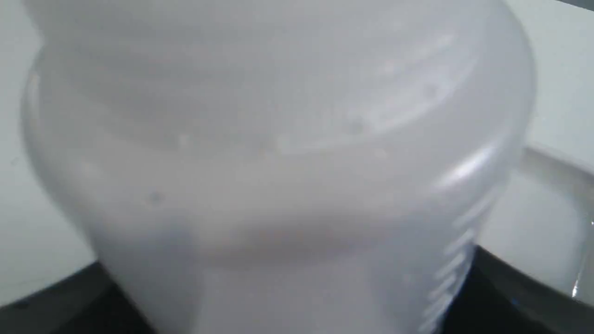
Need to know how much deeper the point at (321,44) is than the point at (42,245). Tell me briefly. Answer: Something like 69mm.
between the point at (384,28) and the point at (363,182) which is further from camera
Tell me briefly. Answer: The point at (384,28), by depth.
Camera distance of the point at (356,165)? Tell me briefly. Answer: Looks like 231mm.
Need depth of the point at (206,196) from the camera. Tell me briefly. Answer: Depth: 209mm.
How far from the camera would you say the point at (433,131) is? Tell me briefly. Answer: 255mm.
